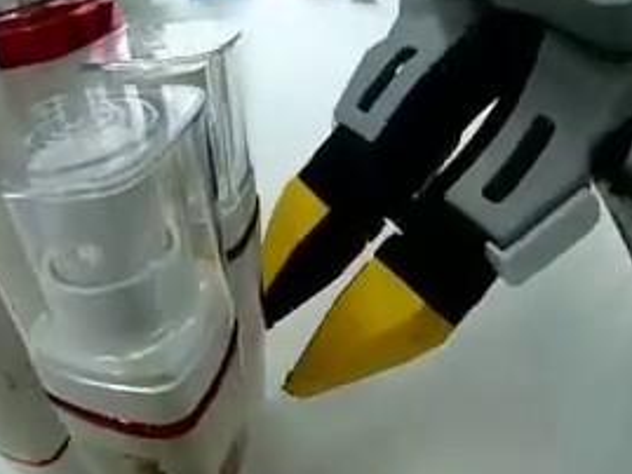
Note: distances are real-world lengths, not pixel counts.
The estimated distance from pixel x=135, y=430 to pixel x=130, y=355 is 14 millimeters.
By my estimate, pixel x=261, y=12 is 699 millimeters from the camera.
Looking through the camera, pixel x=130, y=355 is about 55 millimeters away.
